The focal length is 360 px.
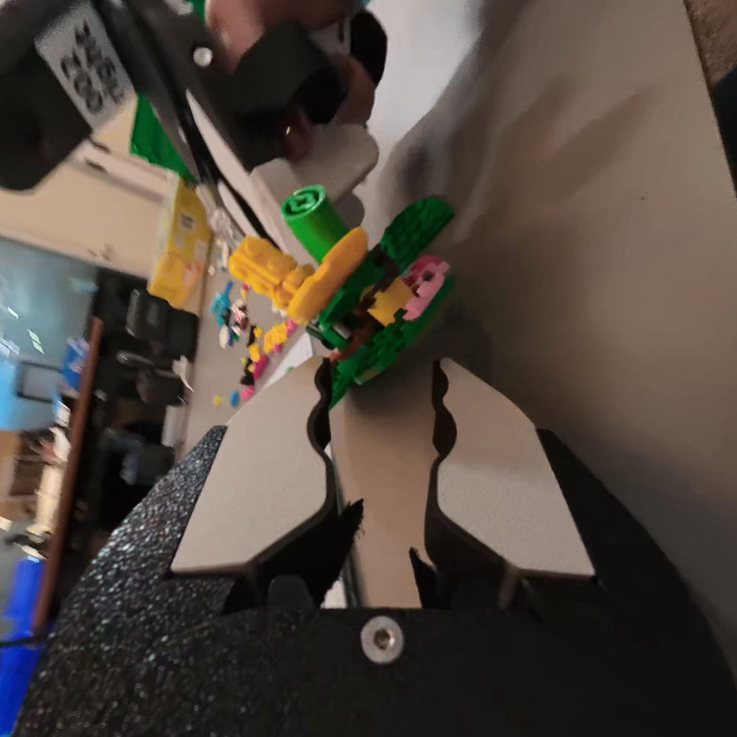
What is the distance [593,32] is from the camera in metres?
0.133

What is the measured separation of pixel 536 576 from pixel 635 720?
2.0 cm

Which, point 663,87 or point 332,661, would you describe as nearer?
point 332,661

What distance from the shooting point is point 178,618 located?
0.176ft

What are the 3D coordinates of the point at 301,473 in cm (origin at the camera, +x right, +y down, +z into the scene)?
(-1.5, 2.4, 7.9)

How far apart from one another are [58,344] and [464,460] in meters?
4.299

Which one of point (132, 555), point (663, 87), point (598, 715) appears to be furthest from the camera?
point (663, 87)

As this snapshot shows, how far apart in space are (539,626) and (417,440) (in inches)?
4.40

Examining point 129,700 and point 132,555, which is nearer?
point 129,700

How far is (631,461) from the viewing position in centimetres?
9.5

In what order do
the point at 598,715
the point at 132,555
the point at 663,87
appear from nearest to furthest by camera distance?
the point at 598,715, the point at 132,555, the point at 663,87

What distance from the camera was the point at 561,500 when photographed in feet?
0.234

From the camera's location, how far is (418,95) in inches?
8.43

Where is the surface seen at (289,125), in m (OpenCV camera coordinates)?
(-0.029, -0.091, 0.144)

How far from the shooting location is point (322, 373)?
0.120m

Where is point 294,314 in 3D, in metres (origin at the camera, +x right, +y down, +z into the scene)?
(-0.019, -0.014, 0.099)

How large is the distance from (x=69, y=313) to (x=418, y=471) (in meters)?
4.335

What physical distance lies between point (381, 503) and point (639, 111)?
0.567ft

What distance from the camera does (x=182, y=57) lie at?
129 millimetres

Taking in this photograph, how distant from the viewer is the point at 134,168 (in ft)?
13.136

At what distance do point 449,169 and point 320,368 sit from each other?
126 mm

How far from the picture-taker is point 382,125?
240 mm
